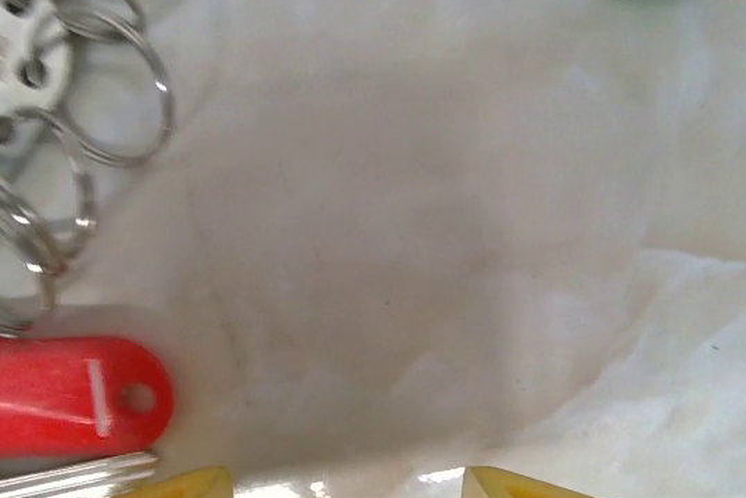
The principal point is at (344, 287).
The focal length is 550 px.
Prompt: Hey, could you tell me where the red key sits relative to the gripper camera? Give me x, y, z in cm, with the axes defined as x right, y down, z forward.
Response: [-4.4, 1.8, 8.9]

